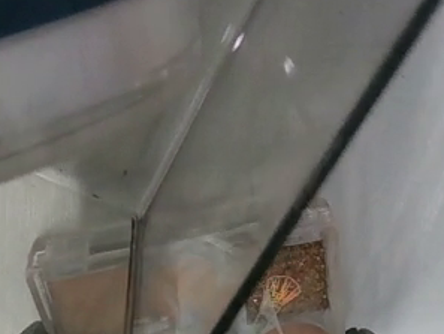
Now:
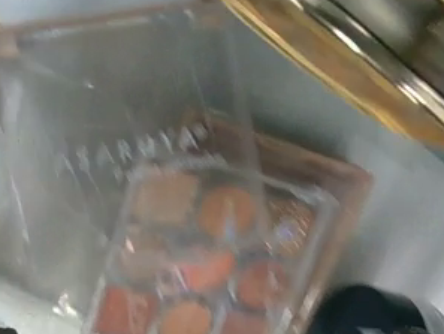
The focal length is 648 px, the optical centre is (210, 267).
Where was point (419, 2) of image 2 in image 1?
moved
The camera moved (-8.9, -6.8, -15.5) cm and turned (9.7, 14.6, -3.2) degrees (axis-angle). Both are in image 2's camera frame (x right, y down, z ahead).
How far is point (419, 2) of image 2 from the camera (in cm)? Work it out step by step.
In image 1: it moved, so can't triangulate
Depth by eye ≈ 8.0 cm
